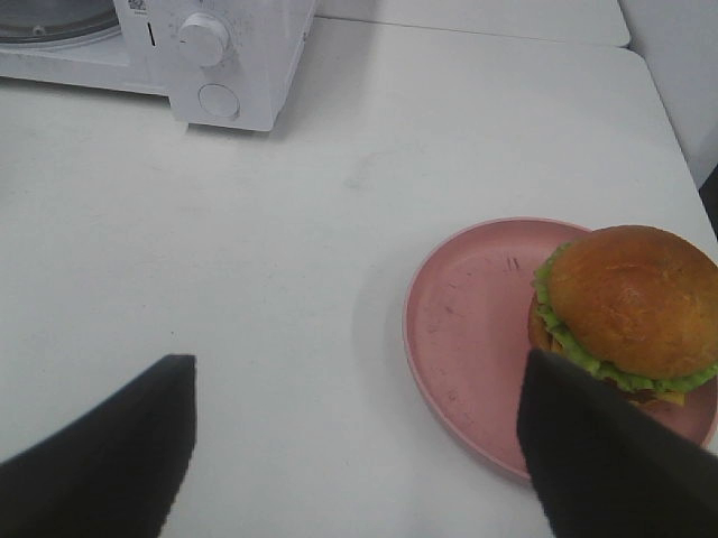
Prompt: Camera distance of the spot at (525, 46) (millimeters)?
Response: 666 mm.

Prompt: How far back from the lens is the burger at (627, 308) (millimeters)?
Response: 319 mm.

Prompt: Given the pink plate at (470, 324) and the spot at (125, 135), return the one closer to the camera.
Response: The pink plate at (470, 324).

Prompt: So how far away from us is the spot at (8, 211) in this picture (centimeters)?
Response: 46.6 cm.

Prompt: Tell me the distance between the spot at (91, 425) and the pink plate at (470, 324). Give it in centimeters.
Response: 34.7 cm.

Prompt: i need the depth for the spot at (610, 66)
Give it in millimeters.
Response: 648 mm.

